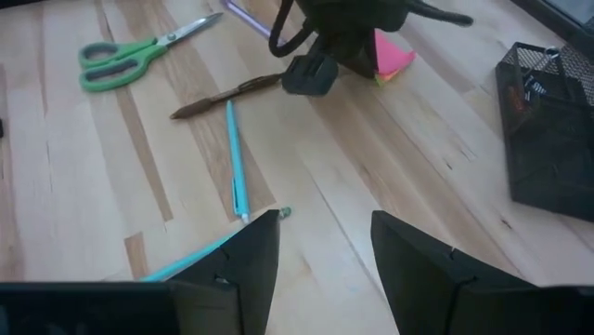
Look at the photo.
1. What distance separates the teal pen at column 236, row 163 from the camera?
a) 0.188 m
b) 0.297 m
b)
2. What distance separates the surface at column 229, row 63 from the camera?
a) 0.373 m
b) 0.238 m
a)
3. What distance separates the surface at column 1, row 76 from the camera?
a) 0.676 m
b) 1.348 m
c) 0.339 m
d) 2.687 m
c)
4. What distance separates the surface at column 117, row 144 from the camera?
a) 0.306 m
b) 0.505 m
a)
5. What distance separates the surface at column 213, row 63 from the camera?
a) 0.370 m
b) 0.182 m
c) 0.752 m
a)
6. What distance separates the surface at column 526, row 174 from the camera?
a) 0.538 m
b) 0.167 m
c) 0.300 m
c)
